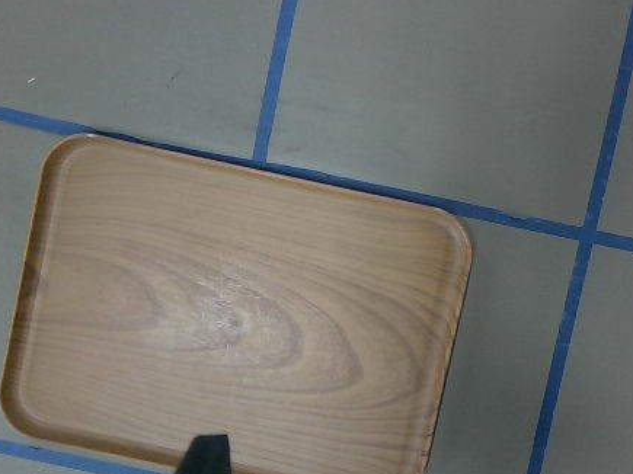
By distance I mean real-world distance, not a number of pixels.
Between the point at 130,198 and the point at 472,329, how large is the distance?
26.5 cm

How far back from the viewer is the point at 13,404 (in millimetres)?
519

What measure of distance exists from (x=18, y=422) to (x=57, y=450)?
3.5 cm

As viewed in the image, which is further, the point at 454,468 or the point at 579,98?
the point at 454,468

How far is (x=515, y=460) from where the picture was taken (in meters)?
0.494

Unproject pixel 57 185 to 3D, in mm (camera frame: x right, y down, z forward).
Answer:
(-185, -38, 504)

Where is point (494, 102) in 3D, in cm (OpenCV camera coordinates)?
(12.8, -9.7, 47.4)

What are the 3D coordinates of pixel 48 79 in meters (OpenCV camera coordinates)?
(-0.192, -0.114, 0.500)

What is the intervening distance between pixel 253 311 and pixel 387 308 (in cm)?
9.7

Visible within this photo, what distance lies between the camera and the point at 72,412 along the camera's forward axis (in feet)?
1.700

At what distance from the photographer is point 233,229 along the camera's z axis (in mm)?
497

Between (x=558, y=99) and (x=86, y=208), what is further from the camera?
(x=86, y=208)

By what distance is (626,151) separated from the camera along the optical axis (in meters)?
0.468

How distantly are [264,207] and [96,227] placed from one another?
121 mm

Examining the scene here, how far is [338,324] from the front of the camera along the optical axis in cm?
49.6

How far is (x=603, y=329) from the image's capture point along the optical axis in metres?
0.480

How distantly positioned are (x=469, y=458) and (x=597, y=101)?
0.278 meters

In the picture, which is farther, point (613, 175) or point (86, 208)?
point (86, 208)

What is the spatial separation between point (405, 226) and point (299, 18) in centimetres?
16.8

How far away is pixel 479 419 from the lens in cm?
49.4

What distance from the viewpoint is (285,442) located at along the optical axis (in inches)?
19.94
